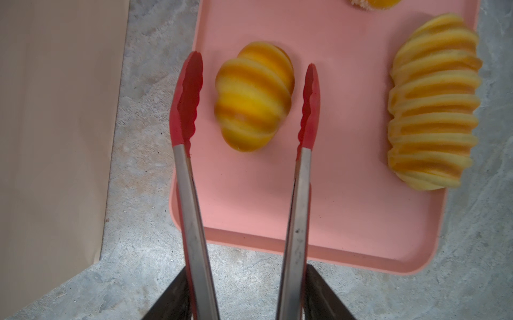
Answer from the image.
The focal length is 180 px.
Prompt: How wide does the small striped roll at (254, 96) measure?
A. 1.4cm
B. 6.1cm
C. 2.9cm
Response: B.

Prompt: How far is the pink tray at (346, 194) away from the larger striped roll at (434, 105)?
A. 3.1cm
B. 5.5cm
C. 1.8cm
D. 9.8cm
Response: D.

